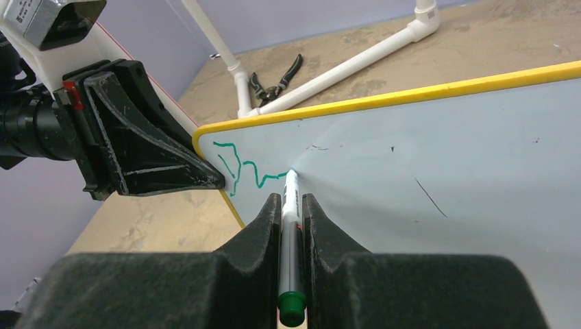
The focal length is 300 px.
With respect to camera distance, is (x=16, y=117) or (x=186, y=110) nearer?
(x=16, y=117)

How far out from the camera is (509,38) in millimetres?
420

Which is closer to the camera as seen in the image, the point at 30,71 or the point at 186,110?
the point at 30,71

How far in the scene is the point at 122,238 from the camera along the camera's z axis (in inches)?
22.98

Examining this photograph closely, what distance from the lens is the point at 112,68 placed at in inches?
8.86

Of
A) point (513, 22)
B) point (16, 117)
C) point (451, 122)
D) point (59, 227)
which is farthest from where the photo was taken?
point (59, 227)

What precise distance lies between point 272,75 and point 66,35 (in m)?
0.506

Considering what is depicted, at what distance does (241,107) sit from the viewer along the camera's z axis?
0.603m

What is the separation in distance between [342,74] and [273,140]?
360mm

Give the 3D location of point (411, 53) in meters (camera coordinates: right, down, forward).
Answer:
(0.194, -0.194, 0.497)

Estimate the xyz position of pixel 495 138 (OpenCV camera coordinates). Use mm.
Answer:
(100, -15, 148)

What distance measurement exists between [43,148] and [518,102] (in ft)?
1.037

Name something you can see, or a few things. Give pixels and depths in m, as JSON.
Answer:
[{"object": "white marker", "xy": [290, 227], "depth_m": 0.119}, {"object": "short green squiggle", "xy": [240, 165], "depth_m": 0.242}, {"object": "faint dark stroke", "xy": [431, 199], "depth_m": 0.184}]

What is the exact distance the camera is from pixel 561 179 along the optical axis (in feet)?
0.480

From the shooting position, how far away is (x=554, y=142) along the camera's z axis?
13.8 cm

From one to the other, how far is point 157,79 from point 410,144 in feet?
2.696

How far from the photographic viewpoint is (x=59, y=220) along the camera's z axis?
25.85 inches

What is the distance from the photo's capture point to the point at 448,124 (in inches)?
6.06
